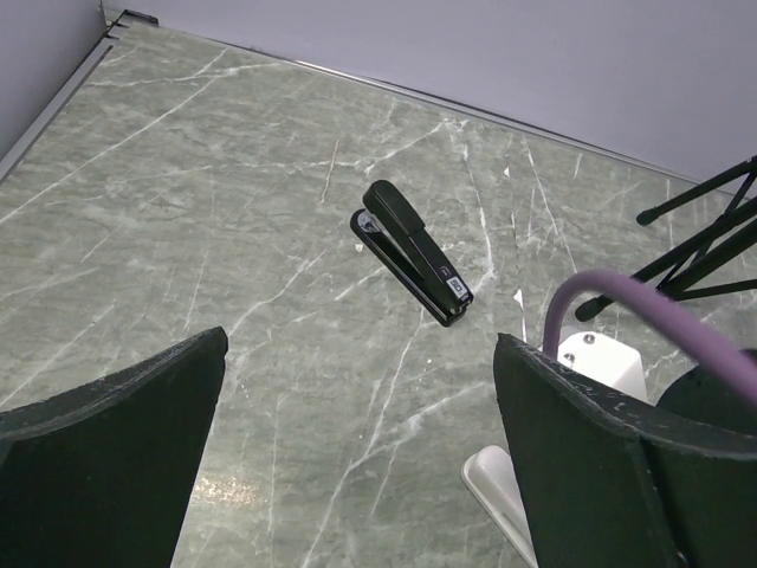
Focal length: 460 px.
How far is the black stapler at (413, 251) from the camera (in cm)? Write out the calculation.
Real size ≈ 14.6 cm
Opposite edges: (363, 197), (466, 310)
Size in pixels = √((466 - 363)² + (310 - 197)²) = 153 px
Depth = focal length × real size / size in pixels = 460 × 14.6 / 153 = 43.9 cm
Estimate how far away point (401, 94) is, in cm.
63.6
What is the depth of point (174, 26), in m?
0.607
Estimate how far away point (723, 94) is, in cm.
62.7
